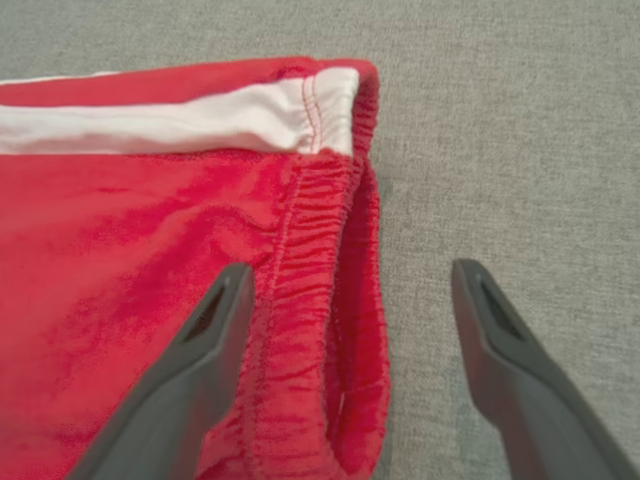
distant one of pixel x=514, y=175, pixel x=4, y=10: Pixel x=4, y=10
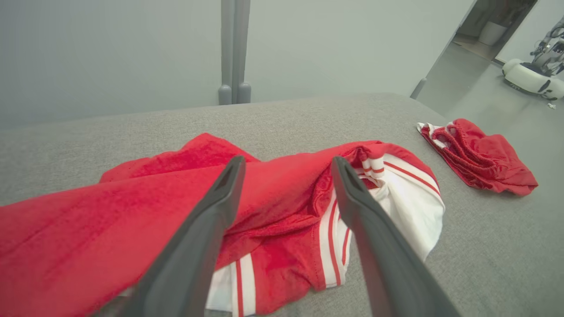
distant one of pixel x=496, y=291, pixel x=186, y=295: Pixel x=496, y=291
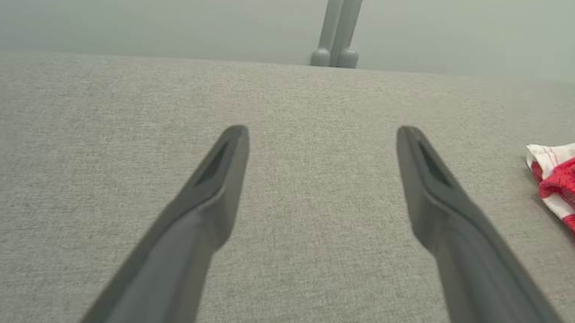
distant one of pixel x=282, y=15, pixel x=254, y=91: Pixel x=282, y=15
